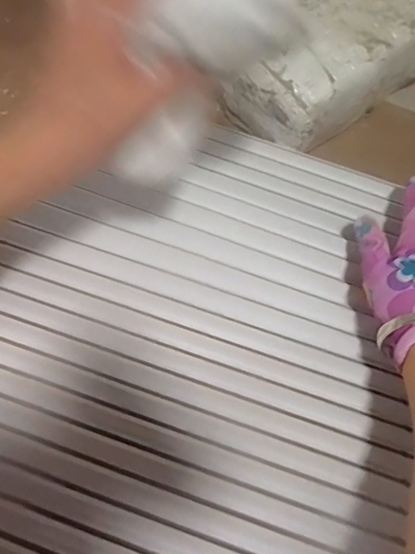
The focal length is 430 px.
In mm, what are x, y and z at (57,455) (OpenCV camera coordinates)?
(-115, 136, 323)

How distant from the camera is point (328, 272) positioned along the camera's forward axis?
15.80 inches

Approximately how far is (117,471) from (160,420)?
0.157 ft

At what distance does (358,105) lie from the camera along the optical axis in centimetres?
45.2

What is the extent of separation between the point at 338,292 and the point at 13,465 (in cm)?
30.4

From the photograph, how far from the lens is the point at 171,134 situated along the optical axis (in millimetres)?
274

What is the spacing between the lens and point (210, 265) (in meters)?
0.401

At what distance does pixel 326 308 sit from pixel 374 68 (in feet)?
0.771

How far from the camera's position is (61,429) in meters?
0.330

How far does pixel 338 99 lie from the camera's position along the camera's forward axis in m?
0.404

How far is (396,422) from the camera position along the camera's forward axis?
1.149 ft

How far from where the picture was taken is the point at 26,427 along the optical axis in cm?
32.9

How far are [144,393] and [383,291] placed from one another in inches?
8.08

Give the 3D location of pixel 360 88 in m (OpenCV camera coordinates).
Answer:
(0.148, -0.184, 0.421)

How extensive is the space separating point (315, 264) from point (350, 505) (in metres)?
0.197

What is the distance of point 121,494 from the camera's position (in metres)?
0.313

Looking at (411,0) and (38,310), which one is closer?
(38,310)

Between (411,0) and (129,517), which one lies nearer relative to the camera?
(129,517)

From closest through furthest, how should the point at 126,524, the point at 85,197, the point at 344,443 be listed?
1. the point at 126,524
2. the point at 344,443
3. the point at 85,197

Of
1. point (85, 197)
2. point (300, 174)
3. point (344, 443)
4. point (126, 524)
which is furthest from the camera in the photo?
point (300, 174)

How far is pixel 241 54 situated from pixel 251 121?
0.212m

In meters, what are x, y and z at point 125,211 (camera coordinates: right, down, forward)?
(-0.078, -0.061, 0.395)

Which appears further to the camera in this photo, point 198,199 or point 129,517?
point 198,199
